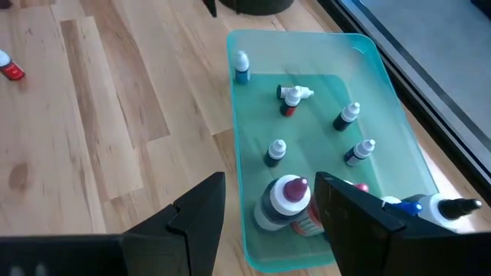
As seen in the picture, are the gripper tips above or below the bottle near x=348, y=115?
below
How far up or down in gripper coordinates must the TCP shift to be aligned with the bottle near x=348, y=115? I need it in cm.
down: 2
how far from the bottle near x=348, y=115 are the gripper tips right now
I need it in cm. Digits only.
22
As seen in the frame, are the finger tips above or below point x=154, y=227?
above
